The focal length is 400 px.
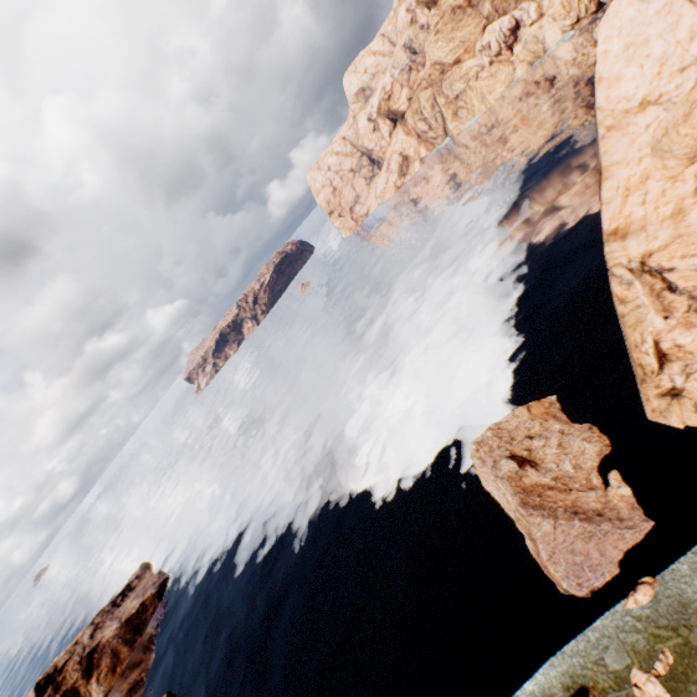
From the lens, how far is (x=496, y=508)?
30905 mm

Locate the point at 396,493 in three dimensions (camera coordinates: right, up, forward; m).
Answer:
(4.77, -14.43, 40.37)

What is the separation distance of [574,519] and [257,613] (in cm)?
3742

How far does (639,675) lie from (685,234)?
76.2ft

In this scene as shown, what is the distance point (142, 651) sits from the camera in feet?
207

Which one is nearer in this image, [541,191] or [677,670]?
[677,670]

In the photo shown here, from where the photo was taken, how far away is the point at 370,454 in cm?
4838

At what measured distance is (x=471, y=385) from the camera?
4194cm

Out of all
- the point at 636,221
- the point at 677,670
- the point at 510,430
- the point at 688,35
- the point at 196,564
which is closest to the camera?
the point at 677,670

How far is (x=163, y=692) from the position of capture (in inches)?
1998

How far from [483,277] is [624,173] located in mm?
28830

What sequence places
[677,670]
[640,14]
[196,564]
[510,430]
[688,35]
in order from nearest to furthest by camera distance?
[677,670]
[688,35]
[640,14]
[510,430]
[196,564]

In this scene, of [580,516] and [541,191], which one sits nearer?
[580,516]

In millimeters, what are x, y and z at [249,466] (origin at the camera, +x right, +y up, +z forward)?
(-19688, -23220, 78436)

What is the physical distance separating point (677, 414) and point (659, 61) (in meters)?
19.7

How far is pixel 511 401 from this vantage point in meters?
36.4

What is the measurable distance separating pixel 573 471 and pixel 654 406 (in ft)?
21.0

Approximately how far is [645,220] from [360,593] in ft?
118

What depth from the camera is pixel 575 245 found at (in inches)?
1698

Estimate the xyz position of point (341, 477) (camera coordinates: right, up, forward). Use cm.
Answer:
(-99, -1606, 5014)

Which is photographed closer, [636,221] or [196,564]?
[636,221]

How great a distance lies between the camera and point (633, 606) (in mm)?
21213

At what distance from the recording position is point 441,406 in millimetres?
43587
